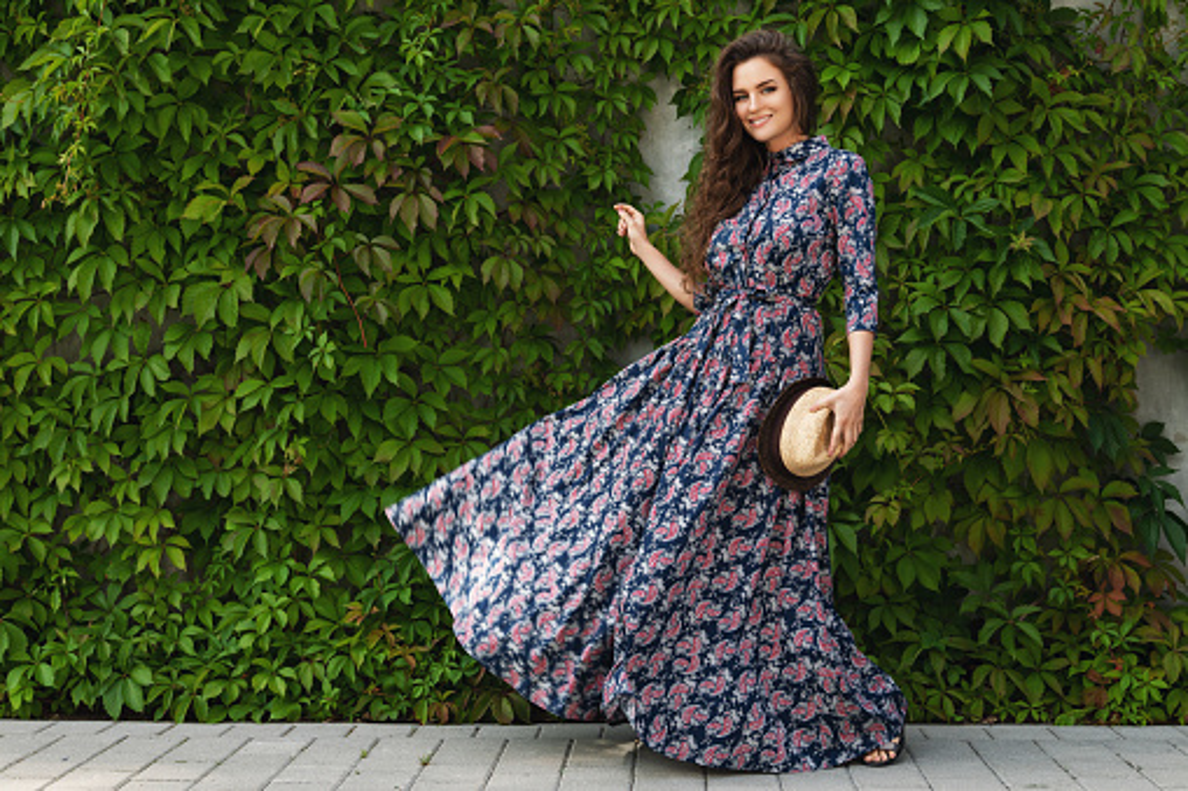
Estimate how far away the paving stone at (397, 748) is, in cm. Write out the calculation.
Edge pixels: (368, 749), (430, 754)
Physical span ≈ 16.3 cm
Span in pixels = √((430 - 368)² + (754 - 749)²) = 62 px
Focal length ≈ 1260 px
Distance from the camera = focal length · physical span / span in pixels = 1260 · 16.3 / 62 = 331.3 cm
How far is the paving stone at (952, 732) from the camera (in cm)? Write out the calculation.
Edge pixels: (905, 732), (987, 733)
Physical span ≈ 22.5 cm
Span in pixels = √((987 - 905)² + (733 - 732)²) = 82 px
Distance from the camera = focal length · physical span / span in pixels = 1260 · 22.5 / 82 = 345.7 cm
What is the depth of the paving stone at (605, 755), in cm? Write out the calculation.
Edge pixels: (570, 753), (633, 754)
Physical span ≈ 16.0 cm
Span in pixels = √((633 - 570)² + (754 - 753)²) = 63 px
Distance from the camera = focal length · physical span / span in pixels = 1260 · 16.0 / 63 = 320.0 cm
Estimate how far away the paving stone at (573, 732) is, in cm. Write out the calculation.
Edge pixels: (539, 727), (609, 728)
Physical span ≈ 19.3 cm
Span in pixels = √((609 - 539)² + (728 - 727)²) = 70 px
Distance from the camera = focal length · physical span / span in pixels = 1260 · 19.3 / 70 = 347.4 cm
